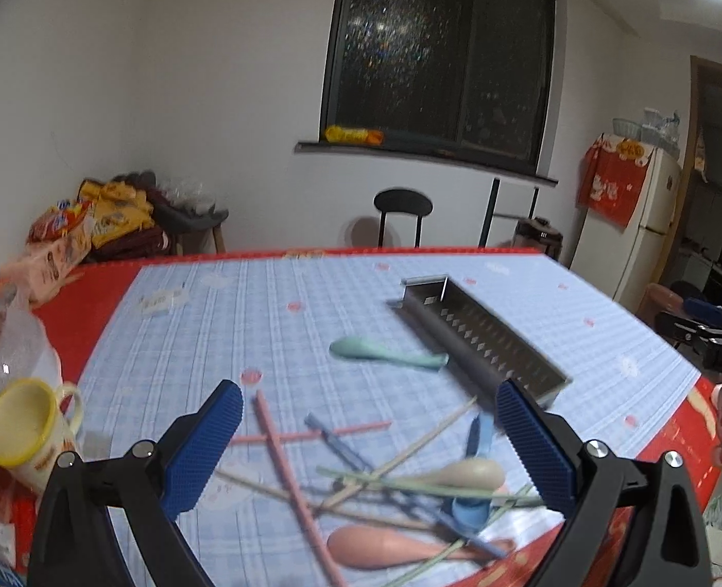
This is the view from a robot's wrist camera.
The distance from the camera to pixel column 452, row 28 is 116.6 centimeters.
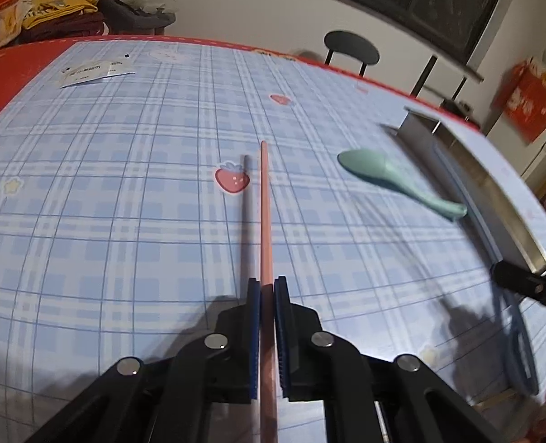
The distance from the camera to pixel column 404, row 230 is 21.3 centimeters.
